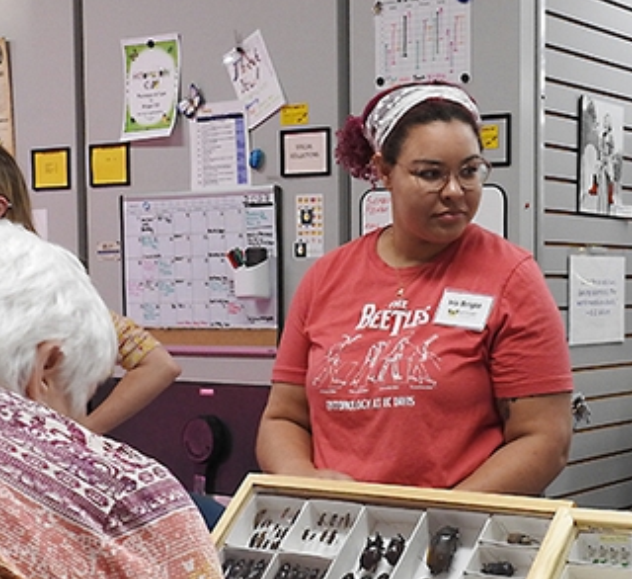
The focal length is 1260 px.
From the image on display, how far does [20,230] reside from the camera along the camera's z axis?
143 centimetres

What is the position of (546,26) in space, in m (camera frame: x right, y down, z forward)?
(0.68, -0.78, 3.77)

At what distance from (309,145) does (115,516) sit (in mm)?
2930

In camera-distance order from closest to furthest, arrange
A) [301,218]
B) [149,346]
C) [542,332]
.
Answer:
1. [542,332]
2. [149,346]
3. [301,218]

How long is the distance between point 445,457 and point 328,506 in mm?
411

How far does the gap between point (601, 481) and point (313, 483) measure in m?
2.47

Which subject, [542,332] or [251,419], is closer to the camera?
[542,332]

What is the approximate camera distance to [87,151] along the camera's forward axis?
4.66 m

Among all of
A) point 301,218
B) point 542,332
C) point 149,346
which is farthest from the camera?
point 301,218

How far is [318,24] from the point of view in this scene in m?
4.03

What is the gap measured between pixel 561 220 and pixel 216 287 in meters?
1.18

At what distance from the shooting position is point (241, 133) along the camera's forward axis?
4224 mm

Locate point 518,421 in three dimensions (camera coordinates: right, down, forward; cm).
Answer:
(38, 25, 237)

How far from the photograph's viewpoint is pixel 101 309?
1430 millimetres

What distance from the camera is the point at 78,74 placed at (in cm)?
468

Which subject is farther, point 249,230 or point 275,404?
point 249,230

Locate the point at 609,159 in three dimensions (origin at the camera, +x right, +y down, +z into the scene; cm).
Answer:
(98, -44, 418)

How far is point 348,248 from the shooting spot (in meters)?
2.65

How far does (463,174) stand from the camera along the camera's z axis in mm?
2474

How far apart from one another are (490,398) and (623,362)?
213 centimetres

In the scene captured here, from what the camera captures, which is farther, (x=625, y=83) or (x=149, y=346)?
(x=625, y=83)

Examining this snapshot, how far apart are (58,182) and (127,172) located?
0.35m

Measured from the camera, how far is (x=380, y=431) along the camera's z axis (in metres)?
2.35
